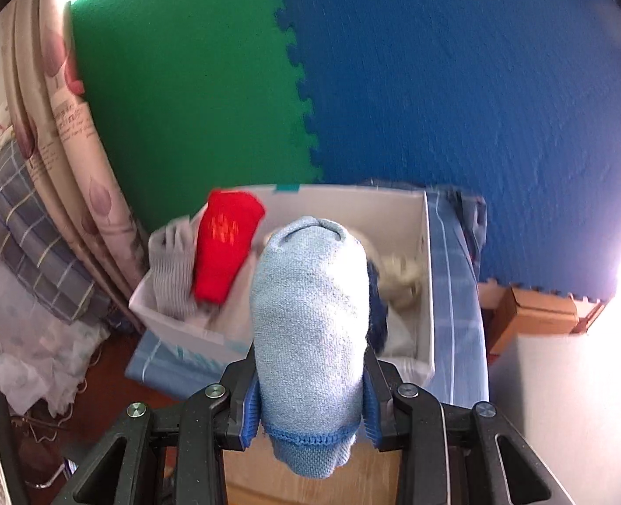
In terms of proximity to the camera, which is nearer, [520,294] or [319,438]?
[319,438]

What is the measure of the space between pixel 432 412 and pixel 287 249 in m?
0.072

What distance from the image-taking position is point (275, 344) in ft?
0.272

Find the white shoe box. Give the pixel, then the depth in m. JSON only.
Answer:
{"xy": [429, 280], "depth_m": 0.205}

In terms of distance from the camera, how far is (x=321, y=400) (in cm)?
7.8

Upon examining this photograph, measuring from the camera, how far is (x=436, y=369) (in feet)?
0.814

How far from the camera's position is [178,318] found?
24.5 centimetres

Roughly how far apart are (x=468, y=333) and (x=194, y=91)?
0.671m

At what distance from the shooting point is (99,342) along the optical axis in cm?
83.9

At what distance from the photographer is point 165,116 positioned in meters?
0.538

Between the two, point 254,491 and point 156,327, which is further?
point 254,491

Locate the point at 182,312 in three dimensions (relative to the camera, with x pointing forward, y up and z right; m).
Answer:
(0.245, -0.059, -0.130)

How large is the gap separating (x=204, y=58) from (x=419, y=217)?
0.513m

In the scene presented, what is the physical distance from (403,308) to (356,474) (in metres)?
0.311

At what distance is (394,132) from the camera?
0.449 m

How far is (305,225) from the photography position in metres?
0.103

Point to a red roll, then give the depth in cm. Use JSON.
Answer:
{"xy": [222, 247], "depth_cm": 25.8}

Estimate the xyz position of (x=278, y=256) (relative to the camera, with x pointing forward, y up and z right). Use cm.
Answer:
(9.2, -0.1, -1.1)

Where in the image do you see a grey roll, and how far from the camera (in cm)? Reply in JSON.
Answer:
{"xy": [172, 276], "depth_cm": 23.5}

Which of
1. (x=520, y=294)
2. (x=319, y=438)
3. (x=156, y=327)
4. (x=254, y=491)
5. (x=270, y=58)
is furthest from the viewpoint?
(x=520, y=294)
